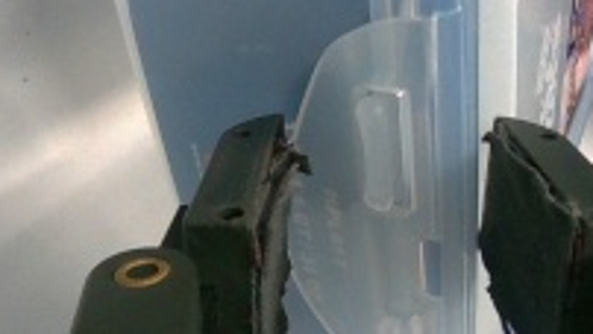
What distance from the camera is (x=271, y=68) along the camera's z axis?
0.108m

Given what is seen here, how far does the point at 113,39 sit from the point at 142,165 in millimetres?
40

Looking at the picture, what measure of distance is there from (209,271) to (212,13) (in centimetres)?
5.1

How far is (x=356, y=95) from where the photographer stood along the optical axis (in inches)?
3.78

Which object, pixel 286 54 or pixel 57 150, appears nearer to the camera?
pixel 286 54

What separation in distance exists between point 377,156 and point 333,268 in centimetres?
3.1

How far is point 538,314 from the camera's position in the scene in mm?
80

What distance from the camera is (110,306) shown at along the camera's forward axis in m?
0.065

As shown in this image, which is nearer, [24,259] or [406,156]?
[406,156]

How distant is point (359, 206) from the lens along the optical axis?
0.348 ft

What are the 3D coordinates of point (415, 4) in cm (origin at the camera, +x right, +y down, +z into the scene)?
(1.6, -2.2, 8.6)

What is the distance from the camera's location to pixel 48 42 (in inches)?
6.81

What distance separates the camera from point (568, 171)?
0.083m

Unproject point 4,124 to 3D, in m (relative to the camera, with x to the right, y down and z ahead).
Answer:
(-0.070, -0.010, 0.157)

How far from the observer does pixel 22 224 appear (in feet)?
0.487

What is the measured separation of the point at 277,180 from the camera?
9.1cm

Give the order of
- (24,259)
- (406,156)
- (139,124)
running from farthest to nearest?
(139,124)
(24,259)
(406,156)

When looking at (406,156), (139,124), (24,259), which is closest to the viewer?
(406,156)

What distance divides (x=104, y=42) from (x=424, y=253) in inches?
4.81

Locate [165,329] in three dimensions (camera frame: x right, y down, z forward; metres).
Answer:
(-0.012, 0.016, 0.062)

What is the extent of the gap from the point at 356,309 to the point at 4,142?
93mm

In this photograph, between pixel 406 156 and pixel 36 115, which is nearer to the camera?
pixel 406 156

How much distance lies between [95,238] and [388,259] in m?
0.081
